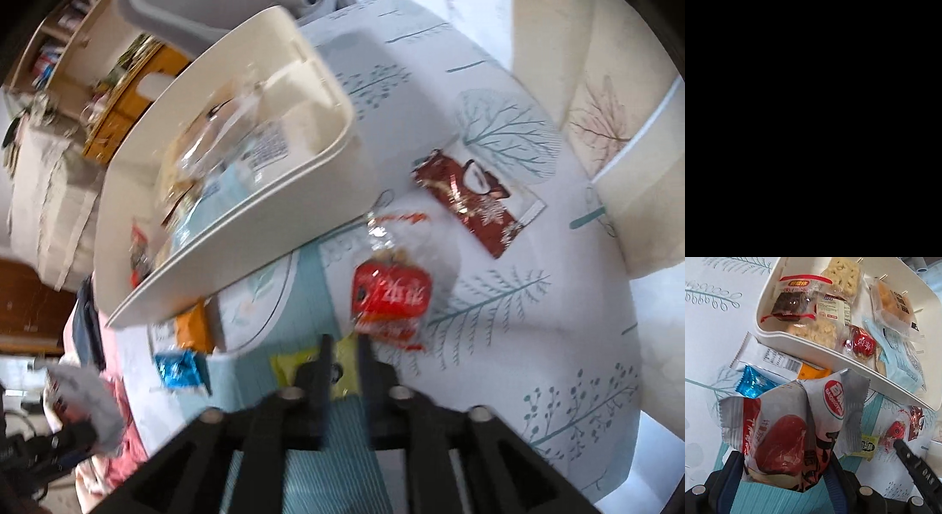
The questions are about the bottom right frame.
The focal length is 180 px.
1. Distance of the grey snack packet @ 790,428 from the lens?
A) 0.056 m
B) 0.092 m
B
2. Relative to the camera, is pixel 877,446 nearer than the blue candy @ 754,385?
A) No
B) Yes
A
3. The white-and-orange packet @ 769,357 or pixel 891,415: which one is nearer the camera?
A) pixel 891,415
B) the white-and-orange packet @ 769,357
B
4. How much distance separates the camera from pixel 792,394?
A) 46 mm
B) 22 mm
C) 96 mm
C
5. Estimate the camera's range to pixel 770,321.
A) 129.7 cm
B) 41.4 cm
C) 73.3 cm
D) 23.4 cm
D
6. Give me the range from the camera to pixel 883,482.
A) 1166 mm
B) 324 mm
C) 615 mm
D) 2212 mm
B
